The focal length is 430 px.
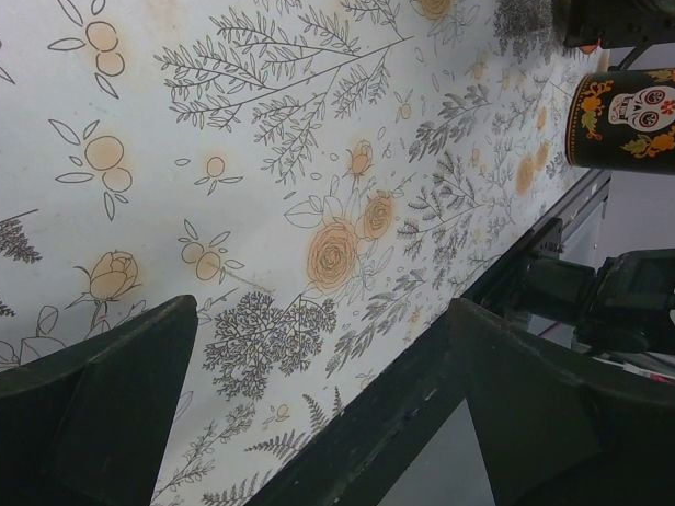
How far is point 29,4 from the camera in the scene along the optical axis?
120 millimetres

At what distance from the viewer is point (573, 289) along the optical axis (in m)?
0.41

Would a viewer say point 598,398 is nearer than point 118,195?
Yes

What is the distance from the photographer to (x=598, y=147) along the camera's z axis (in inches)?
17.68

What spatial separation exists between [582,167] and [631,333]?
211mm

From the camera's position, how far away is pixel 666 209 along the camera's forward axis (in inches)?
23.67

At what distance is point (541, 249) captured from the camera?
0.48 m

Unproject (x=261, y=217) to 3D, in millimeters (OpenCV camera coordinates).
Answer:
(-35, -16, 197)

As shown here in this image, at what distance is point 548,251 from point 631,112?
0.530ft

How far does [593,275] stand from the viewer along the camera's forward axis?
1.350 feet

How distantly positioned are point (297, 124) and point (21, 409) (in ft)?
0.54

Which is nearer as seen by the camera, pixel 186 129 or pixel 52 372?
pixel 52 372

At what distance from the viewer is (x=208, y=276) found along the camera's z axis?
18.4 centimetres

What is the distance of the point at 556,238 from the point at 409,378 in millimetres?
288

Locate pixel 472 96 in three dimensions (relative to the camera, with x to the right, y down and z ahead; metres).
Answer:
(0.097, -0.112, 0.310)

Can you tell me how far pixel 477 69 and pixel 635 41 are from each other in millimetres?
119

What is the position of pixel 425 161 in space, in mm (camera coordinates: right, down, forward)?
(58, -60, 285)

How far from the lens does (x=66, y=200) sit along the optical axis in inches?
5.43

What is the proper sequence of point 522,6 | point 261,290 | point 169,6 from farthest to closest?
1. point 522,6
2. point 261,290
3. point 169,6

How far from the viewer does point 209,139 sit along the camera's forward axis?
6.70 inches

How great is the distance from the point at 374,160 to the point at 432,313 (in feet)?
0.48

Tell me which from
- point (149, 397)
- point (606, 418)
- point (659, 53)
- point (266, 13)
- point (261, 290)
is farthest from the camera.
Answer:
point (659, 53)
